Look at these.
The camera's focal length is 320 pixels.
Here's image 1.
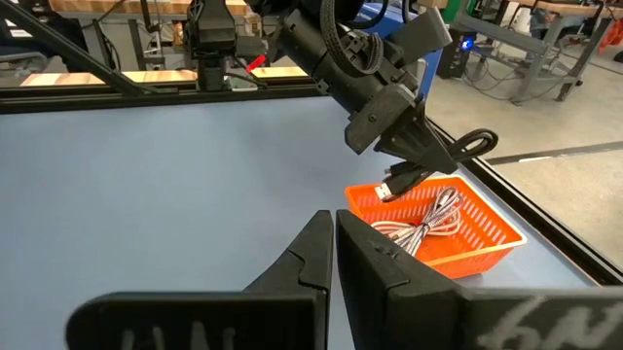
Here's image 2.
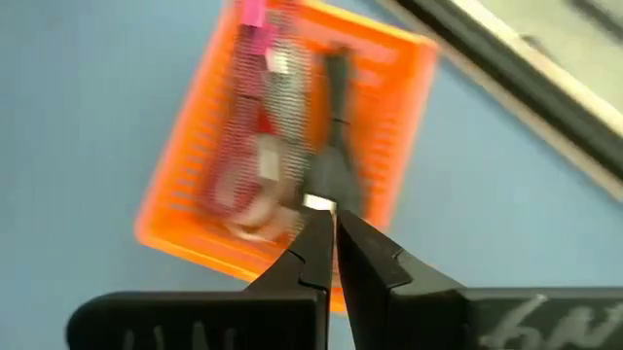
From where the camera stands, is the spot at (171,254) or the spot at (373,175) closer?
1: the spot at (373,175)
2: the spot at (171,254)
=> 1
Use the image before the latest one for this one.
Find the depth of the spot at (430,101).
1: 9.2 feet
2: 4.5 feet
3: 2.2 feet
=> 1
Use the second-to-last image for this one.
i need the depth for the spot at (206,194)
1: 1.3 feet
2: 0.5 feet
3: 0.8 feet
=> 1
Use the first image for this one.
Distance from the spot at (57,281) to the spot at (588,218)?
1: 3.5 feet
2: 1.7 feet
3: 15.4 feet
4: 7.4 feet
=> 4
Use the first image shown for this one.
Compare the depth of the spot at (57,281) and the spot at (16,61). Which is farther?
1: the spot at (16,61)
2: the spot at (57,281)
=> 1
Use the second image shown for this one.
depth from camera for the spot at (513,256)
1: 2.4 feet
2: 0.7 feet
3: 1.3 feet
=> 2
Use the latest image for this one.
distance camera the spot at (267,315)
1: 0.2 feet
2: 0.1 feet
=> 2
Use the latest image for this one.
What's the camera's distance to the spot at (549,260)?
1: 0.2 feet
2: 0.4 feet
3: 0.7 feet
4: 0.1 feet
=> 3
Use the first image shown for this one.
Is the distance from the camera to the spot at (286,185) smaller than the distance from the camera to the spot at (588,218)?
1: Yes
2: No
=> 1
